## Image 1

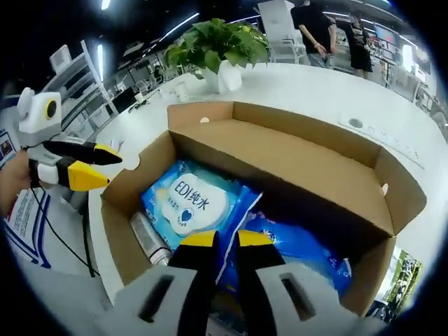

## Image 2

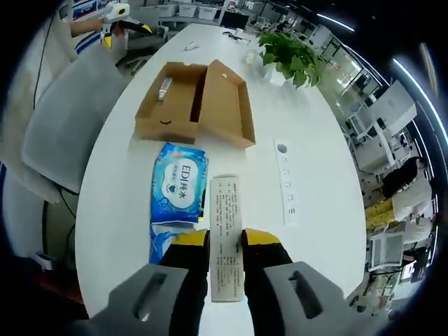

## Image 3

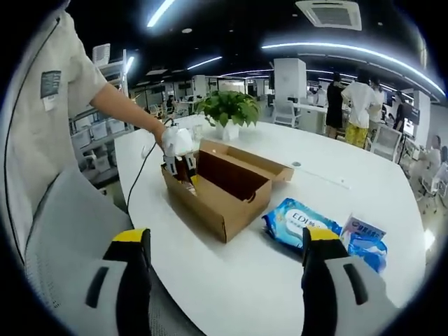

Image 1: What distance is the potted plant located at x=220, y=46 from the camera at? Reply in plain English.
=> I'd estimate 0.349 m.
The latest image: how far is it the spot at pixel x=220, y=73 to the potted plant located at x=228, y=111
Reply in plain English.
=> Estimated: 6.290 m.
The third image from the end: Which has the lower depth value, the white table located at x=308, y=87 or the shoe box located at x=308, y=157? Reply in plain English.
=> The shoe box, I think.
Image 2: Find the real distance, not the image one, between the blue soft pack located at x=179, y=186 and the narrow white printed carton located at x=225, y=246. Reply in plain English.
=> About 0.218 m.
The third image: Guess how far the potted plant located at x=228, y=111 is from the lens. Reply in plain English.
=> 0.752 m or so.
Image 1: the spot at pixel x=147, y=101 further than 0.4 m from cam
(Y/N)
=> Y
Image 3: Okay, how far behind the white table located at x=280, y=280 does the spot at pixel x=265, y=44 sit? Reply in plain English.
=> Roughly 3.017 m farther from the camera.
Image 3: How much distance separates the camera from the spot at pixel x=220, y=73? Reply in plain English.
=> Estimated at 5.723 m.
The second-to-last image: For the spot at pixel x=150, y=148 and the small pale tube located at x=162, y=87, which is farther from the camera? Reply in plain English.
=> The small pale tube located at x=162, y=87 is deeper.
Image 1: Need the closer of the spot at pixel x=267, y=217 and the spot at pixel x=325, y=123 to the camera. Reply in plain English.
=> The spot at pixel x=267, y=217 is the nearer one.
